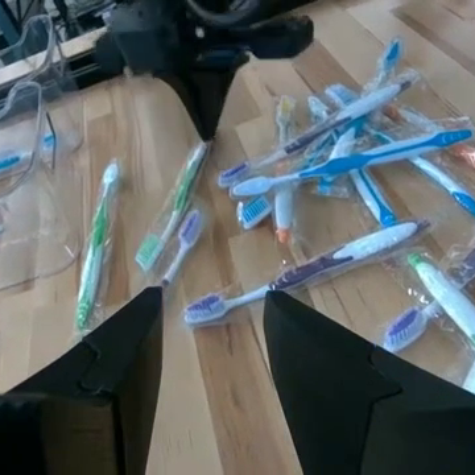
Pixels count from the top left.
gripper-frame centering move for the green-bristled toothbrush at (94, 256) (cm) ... 8.5 left / 8.5 down
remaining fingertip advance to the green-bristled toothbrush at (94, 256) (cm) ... 25.1
